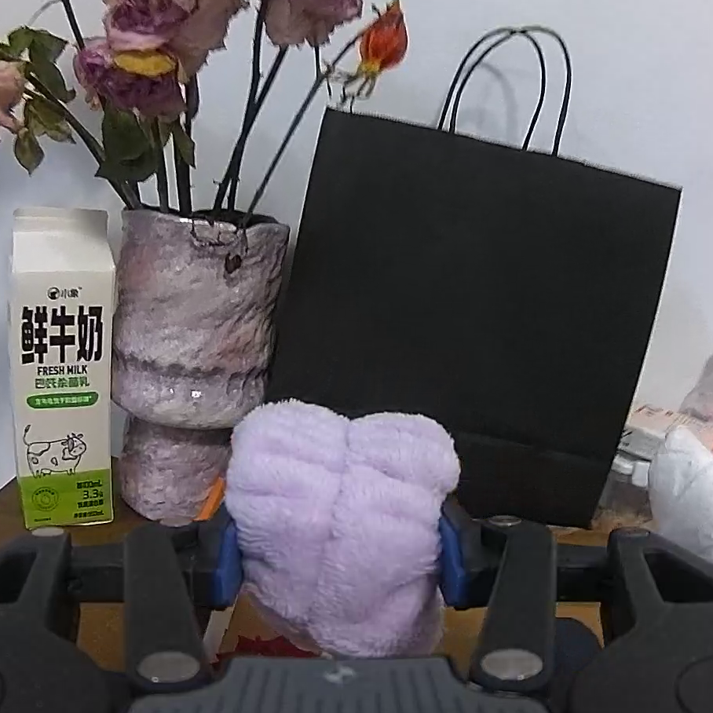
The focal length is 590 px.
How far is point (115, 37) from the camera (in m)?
0.260
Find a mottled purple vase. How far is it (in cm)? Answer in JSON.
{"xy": [198, 287], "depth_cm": 37.9}
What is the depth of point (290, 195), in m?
0.486
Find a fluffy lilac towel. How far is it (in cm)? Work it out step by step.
Pixel: (334, 502)
Edges: (235, 519), (439, 542)
Apparent size = sqrt((439 - 235)**2 + (542 - 519)**2) = 205 px
Actual size ~ 4.3 cm
Distance = focal length * actual size / apparent size = 590 * 4.3 / 205 = 12.4 cm
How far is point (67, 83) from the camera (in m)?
0.383
